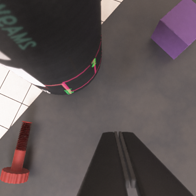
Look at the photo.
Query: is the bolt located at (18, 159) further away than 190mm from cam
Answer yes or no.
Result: no
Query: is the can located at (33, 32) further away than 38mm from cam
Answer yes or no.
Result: yes
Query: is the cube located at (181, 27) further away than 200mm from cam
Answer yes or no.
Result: no
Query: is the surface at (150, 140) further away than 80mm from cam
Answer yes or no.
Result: yes
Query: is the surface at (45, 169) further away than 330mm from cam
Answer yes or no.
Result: no
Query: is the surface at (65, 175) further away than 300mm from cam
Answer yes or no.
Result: no
